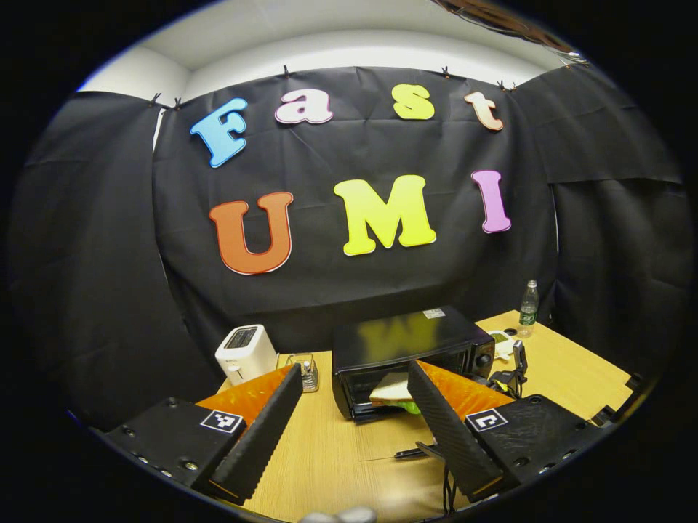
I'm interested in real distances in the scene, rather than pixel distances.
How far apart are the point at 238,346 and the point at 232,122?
87.0 centimetres

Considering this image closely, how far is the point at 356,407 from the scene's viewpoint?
392mm

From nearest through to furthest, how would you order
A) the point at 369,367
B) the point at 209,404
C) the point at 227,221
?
the point at 209,404 → the point at 369,367 → the point at 227,221

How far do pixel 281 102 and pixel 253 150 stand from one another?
255mm

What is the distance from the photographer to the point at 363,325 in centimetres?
52.6

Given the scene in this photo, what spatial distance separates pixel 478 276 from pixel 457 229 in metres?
0.220

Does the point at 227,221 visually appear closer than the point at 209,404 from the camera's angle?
No

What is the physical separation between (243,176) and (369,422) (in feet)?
2.852

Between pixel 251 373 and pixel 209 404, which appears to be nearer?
pixel 209 404

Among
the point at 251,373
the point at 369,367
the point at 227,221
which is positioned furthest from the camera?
the point at 227,221

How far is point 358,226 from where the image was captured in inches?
28.50

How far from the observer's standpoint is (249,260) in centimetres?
69.5

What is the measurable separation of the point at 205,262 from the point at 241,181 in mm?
333

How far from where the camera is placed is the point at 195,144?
2.069 ft

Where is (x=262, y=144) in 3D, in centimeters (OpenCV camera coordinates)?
(-30.4, -46.4, 66.9)

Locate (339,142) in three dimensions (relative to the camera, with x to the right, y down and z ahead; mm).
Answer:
(-36, -459, 692)

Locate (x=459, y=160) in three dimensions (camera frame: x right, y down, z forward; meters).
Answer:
(0.400, -0.422, 0.703)

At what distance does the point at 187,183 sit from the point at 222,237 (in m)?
0.288

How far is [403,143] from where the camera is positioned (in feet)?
2.329

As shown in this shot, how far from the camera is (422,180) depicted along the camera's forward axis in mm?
723

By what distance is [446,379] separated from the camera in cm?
10.9

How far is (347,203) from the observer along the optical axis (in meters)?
0.713

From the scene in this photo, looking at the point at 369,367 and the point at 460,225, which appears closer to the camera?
the point at 369,367
